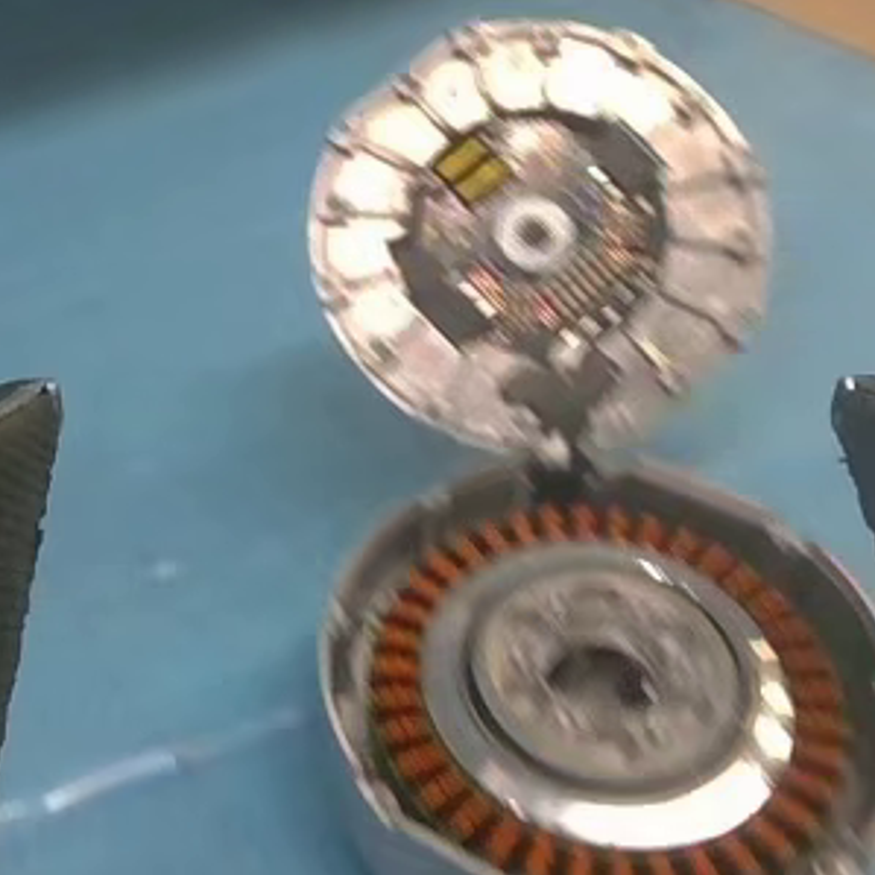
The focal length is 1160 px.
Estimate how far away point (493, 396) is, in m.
0.22
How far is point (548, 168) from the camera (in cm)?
22.6
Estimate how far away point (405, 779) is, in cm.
17.9
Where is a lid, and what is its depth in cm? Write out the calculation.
Position in the image: (539, 218)
Opposite edges: (396, 79), (681, 393)
Apparent span = √((681 − 396)² + (393 − 79)²) = 424 px
Physical span ≈ 8.3 cm
Depth = focal length × physical span ÷ apparent span = 1160 × 8.3 ÷ 424 = 22.7 cm
